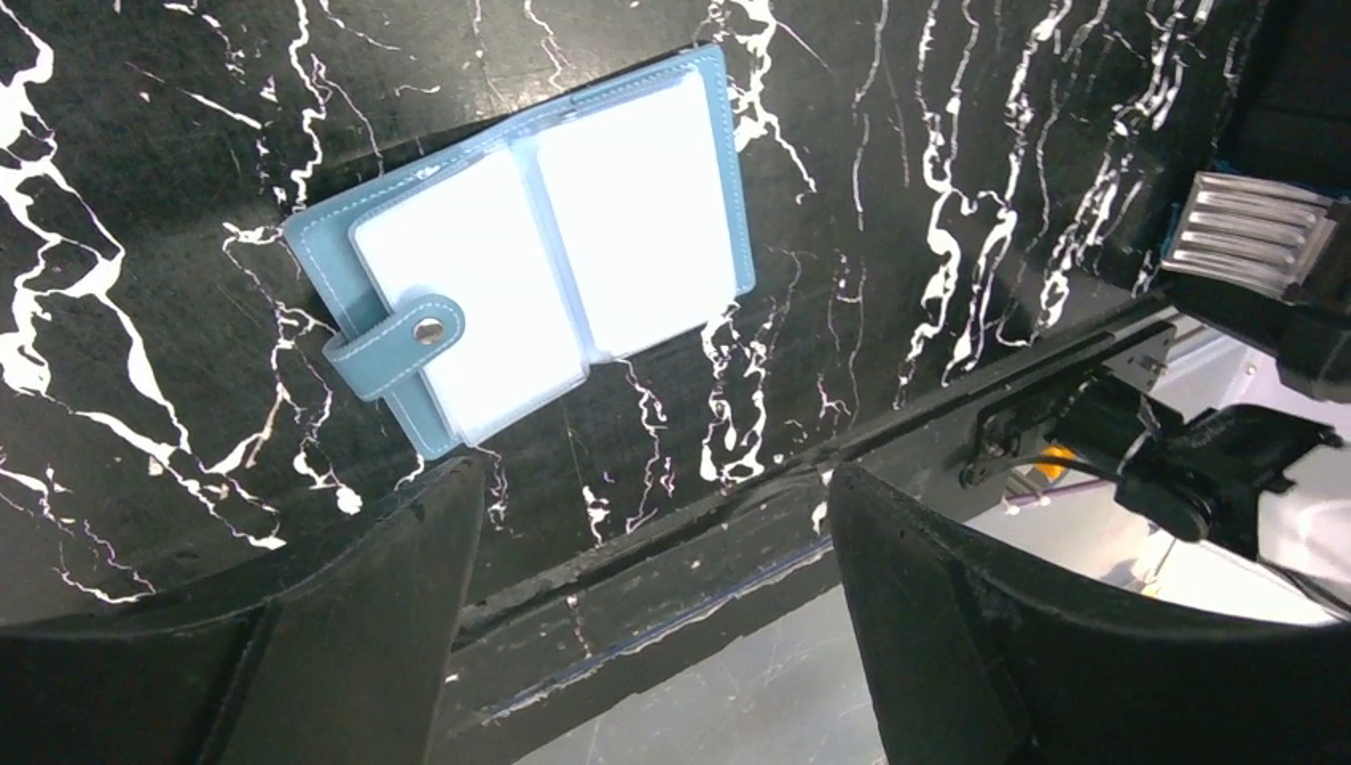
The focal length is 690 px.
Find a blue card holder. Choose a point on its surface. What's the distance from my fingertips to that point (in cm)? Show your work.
Where the fingertips would meet: pixel (651, 471), depth ≈ 14.9 cm
Blue card holder: pixel (528, 255), depth ≈ 24.2 cm
Forward = object depth − fingertip depth = 24.2 − 14.9 = 9.3 cm
Right of the fingertips ≈ -4.5 cm
Down from the fingertips ≈ -6.5 cm
Straight-line distance = √(forward² + right² + down²) = √(9.3² + (-4.5)² + (-6.5)²) = 12.2 cm
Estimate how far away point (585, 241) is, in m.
0.25
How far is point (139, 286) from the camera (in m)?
0.20
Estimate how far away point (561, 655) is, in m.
0.40
